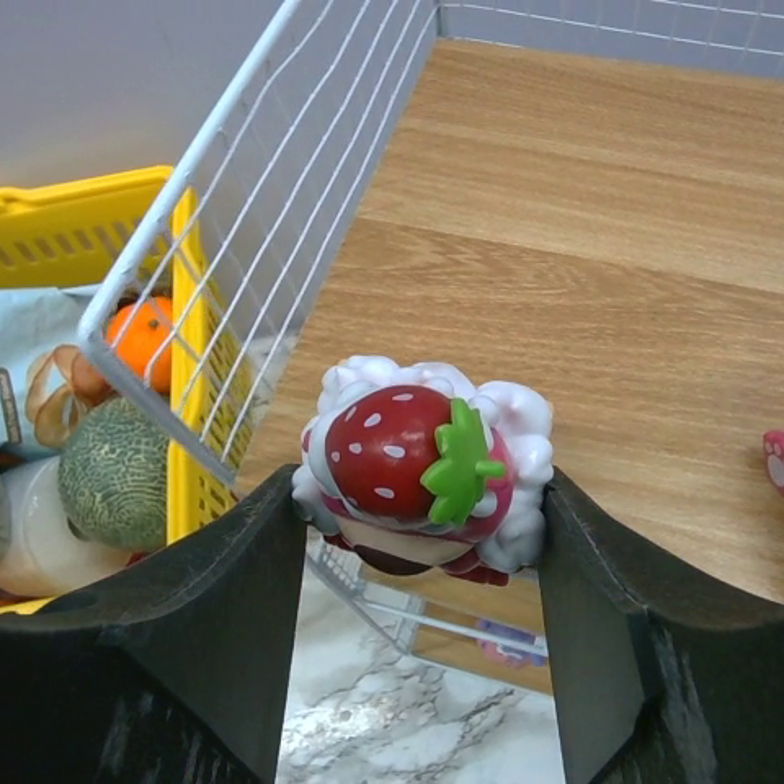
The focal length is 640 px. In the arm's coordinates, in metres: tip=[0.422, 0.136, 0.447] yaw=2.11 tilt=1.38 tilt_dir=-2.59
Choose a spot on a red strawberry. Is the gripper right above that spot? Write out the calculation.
Red strawberry: pixel (381, 445)
Spot straight below the gripper: (422, 480)
Error right in the image: about -0.002 m
Error up in the image: about -0.009 m (as if seen from straight overhead; perspective puts the point's pixel above the landing spot)
Image right, in the arm's axes = (cos(yaw), sin(yaw)) = (cos(2.11), sin(2.11)) = (-0.513, 0.858)
Image up, in the arm's axes = (-sin(yaw), cos(yaw)) = (-0.858, -0.513)
Move = error right * image right + error up * image up = -0.002 * (-0.513, 0.858) + (-0.009) * (-0.858, -0.513) = (0.009, 0.003) m
Goal = tip + move = (0.422, 0.136) + (0.009, 0.003) = (0.431, 0.139) m
Length of the move = sqrt(0.009^2 + 0.003^2) = 0.009 m
Lined up (within 0.02 m)? 0.009 < 0.02, so yes
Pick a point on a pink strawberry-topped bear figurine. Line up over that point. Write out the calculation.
Pink strawberry-topped bear figurine: pixel (423, 472)
Spot straight below the gripper: (422, 480)
Error right in the image: about 0.005 m
Error up in the image: about -0.013 m
Image right, in the arm's axes = (cos(yaw), sin(yaw)) = (cos(2.11), sin(2.11)) = (-0.513, 0.858)
Image up, in the arm's axes = (-sin(yaw), cos(yaw)) = (-0.858, -0.513)
Move = error right * image right + error up * image up = 0.005 * (-0.513, 0.858) + (-0.013) * (-0.858, -0.513) = (0.009, 0.011) m
Goal = tip + move = (0.422, 0.136) + (0.009, 0.011) = (0.431, 0.147) m
Length of the move = sqrt(0.009^2 + 0.011^2) = 0.014 m
Lined up already (within 0.02 m)? 0.014 < 0.02, so yes
